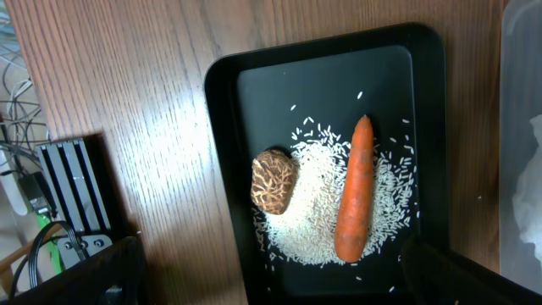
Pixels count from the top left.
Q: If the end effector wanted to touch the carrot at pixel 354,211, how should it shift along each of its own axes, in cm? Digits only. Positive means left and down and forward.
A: (-7.4, 8.4, 12.9)
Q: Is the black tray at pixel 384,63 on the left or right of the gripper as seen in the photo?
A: right
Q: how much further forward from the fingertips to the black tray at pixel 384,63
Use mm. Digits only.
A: 177
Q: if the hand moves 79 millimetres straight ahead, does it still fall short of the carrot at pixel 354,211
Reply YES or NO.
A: YES
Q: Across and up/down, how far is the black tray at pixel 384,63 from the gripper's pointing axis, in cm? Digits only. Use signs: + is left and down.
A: (-9.7, -3.8)
